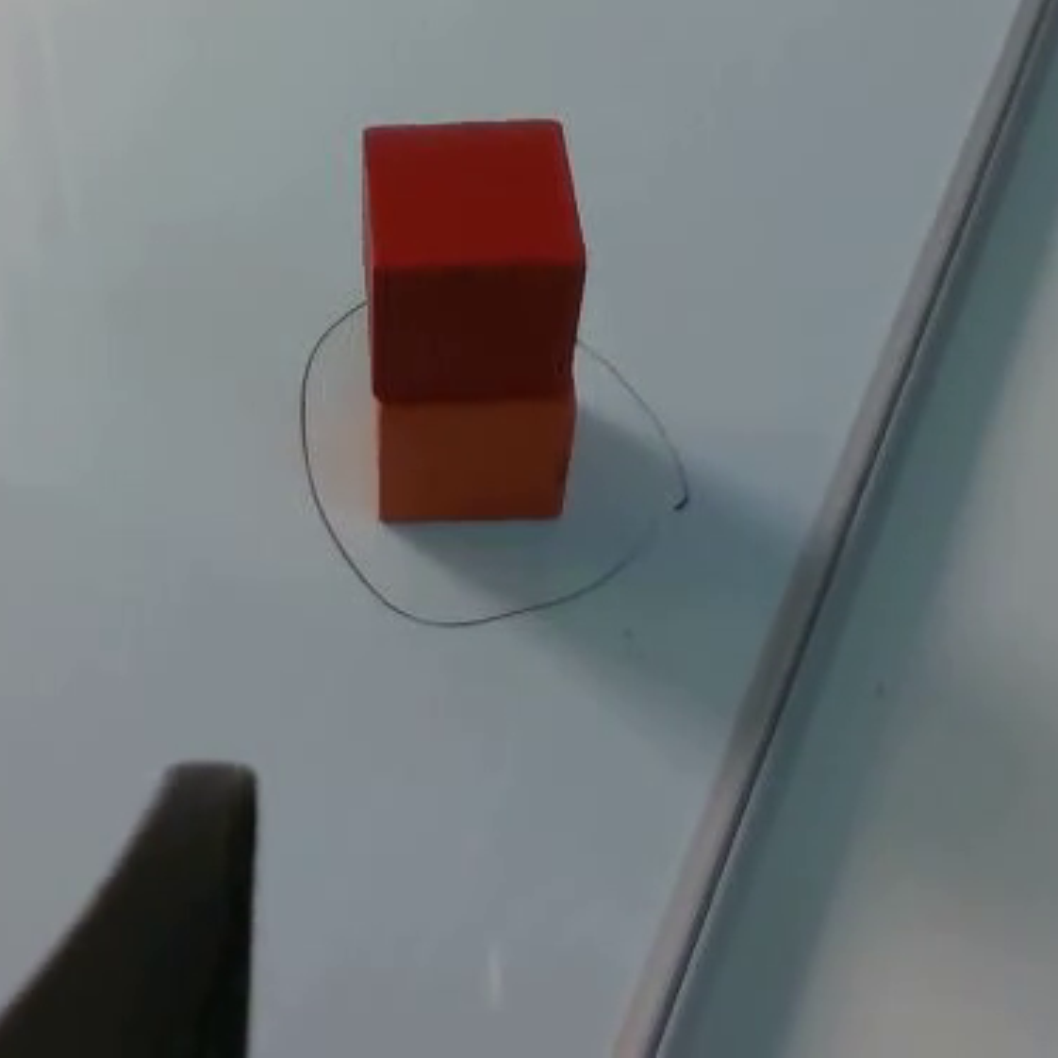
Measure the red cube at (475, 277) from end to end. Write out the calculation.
Physical size ≈ 6.8 cm
Edge pixels: (468, 126), (481, 400)
Apparent size = √((481 − 468)² + (400 − 126)²) = 274 px
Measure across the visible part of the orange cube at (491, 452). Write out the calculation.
Physical size ≈ 5.0 cm
Edge pixels: (377, 458), (569, 448)
Apparent size = √((569 − 377)² + (458 − 448)²) = 192 px
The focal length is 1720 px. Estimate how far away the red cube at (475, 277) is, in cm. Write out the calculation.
Distance from the camera = focal length × physical size / apparent size = 1720 × 6.8 / 274 = 42.7 cm
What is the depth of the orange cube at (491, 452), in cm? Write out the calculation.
Distance from the camera = focal length × physical size / apparent size = 1720 × 5.0 / 192 = 44.8 cm
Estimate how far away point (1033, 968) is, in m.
0.390
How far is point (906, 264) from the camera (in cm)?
53.1
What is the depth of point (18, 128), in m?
0.595
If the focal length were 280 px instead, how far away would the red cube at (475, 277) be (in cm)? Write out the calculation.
Distance from the camera = focal length × physical size / apparent size = 280 × 6.8 / 274 = 6.9 cm
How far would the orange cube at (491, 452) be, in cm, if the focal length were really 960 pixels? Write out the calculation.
Distance from the camera = focal length × physical size / apparent size = 960 × 5.0 / 192 = 25.0 cm
